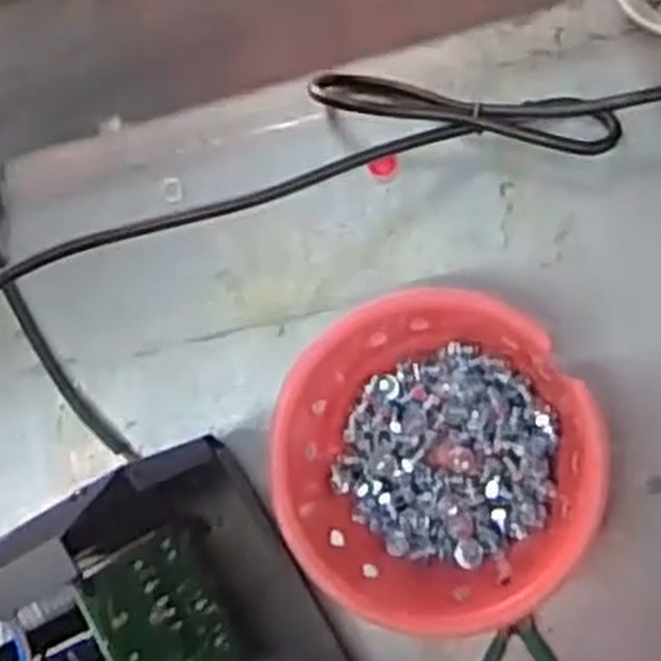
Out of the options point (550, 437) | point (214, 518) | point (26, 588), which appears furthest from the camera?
point (214, 518)

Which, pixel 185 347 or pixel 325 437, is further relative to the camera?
pixel 185 347

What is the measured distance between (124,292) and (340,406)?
175 millimetres

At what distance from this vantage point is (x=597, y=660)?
23.26 inches

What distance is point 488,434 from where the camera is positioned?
588 mm

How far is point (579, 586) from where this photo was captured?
0.596 meters

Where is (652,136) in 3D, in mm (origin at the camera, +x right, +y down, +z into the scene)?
(190, -115, 579)

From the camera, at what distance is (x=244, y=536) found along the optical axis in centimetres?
63.1

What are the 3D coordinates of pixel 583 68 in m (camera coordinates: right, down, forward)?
(0.156, -0.162, 0.605)

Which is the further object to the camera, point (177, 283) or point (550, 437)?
point (177, 283)

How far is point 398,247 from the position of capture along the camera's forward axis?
24.83 inches

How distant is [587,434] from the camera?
52.5cm

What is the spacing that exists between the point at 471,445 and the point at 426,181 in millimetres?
166

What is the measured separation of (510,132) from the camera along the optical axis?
0.592 m

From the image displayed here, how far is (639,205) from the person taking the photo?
0.588 metres

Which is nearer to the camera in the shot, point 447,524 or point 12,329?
point 447,524

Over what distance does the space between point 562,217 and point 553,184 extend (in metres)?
0.021

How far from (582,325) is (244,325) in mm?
213

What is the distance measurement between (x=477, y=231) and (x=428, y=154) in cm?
5.7

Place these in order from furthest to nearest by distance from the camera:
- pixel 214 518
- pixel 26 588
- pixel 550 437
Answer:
pixel 214 518, pixel 550 437, pixel 26 588

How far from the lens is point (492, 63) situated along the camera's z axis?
24.35 inches

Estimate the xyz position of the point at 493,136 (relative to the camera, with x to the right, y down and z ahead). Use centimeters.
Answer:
(10.0, -11.9, 60.3)

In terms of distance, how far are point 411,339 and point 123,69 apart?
482mm
